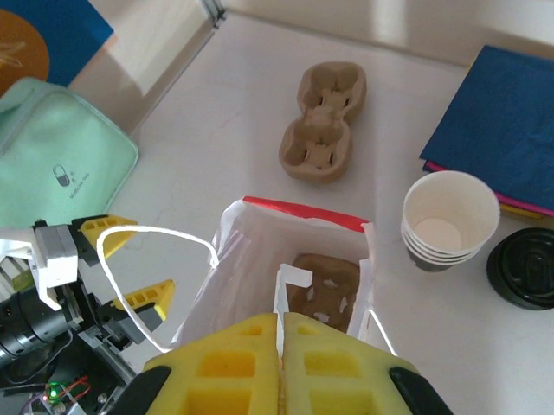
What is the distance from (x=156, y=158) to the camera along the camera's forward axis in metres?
0.70

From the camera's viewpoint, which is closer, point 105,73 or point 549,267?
point 549,267

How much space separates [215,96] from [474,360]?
0.64m

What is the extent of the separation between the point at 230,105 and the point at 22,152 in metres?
0.37

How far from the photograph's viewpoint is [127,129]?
0.78 meters

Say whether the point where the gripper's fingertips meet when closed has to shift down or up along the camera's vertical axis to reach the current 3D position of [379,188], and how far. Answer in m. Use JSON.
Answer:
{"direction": "up", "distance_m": 0.063}

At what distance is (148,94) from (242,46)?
255 mm

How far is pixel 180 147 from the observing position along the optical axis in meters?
0.69

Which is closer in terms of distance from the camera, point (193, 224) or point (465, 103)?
point (465, 103)

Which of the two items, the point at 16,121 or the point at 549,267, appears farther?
the point at 16,121

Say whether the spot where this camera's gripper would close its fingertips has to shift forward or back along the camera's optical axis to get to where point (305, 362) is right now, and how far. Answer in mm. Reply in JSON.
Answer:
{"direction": "back", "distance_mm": 26}

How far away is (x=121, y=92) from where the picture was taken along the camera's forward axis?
2.500ft

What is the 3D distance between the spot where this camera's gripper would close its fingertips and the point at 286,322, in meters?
0.01

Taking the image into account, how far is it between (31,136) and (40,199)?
0.10m

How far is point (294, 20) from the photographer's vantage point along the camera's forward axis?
73.6 centimetres

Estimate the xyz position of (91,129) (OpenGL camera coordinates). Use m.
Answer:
(-0.318, 0.136, -0.585)

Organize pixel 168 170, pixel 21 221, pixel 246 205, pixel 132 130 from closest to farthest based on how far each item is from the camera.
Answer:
pixel 246 205, pixel 21 221, pixel 168 170, pixel 132 130

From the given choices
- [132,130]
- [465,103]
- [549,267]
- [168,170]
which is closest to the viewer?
[549,267]

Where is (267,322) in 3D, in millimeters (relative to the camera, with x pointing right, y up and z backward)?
(-2, -28, -83)

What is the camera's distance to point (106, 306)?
318 mm

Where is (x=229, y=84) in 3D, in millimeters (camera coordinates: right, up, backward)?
(-96, 261, -718)

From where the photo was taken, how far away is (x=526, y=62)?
0.47 metres

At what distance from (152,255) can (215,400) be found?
593 millimetres

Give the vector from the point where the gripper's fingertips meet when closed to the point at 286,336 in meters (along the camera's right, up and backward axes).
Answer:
(0.001, 0.005, 0.019)

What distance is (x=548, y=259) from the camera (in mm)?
391

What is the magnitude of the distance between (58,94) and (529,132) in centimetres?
67.3

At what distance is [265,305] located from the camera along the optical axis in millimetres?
422
